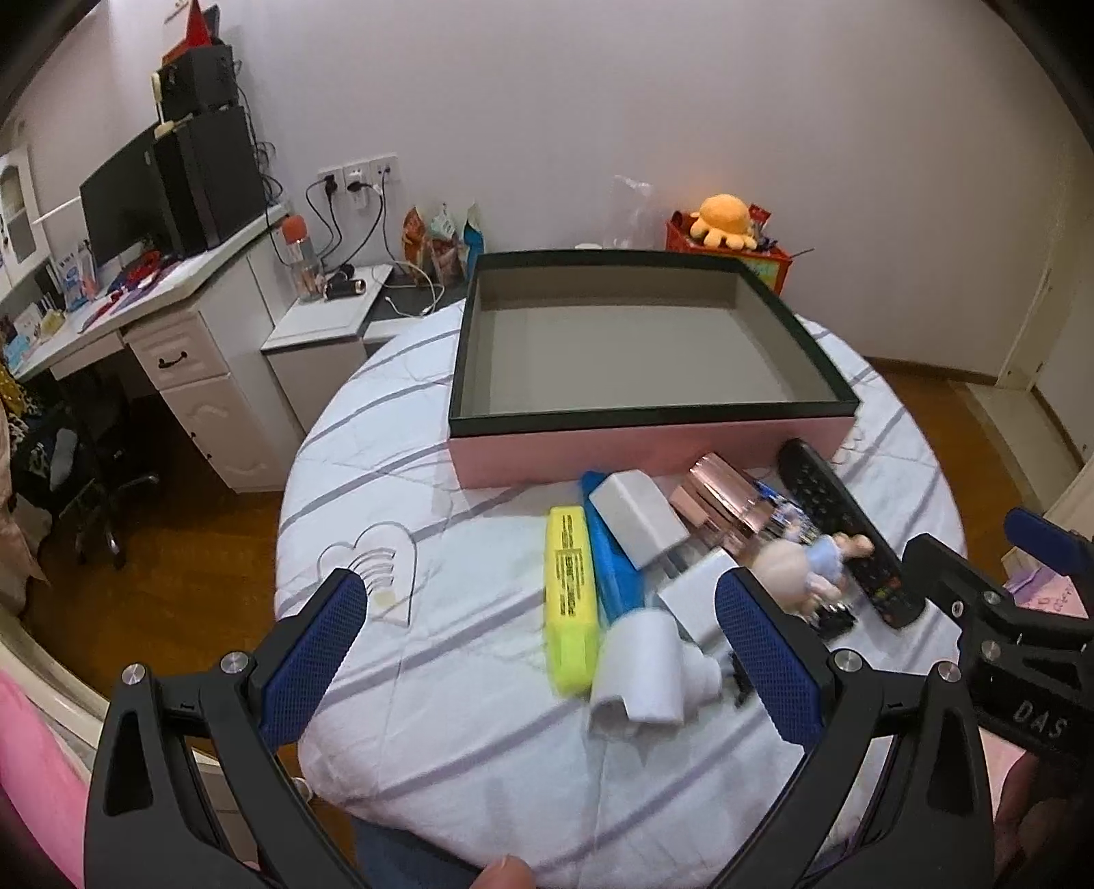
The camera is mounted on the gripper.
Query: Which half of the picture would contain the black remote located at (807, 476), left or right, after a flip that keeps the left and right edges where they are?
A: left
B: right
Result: B
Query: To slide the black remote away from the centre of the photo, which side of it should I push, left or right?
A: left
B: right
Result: A
